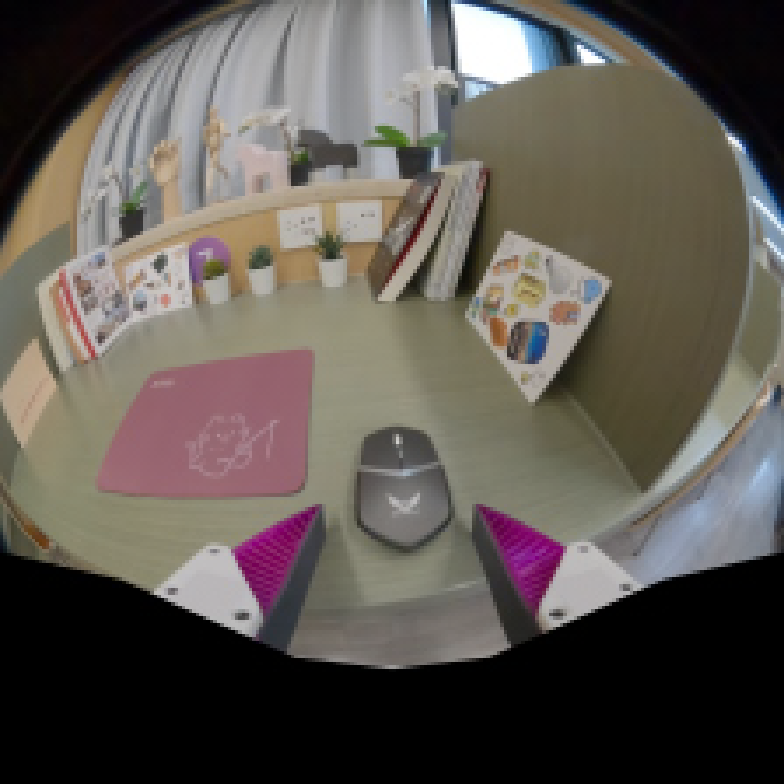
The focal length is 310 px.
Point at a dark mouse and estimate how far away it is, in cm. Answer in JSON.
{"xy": [404, 502], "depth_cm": 18.3}
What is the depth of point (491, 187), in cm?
38.1
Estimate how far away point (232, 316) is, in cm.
48.6
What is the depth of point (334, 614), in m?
0.154
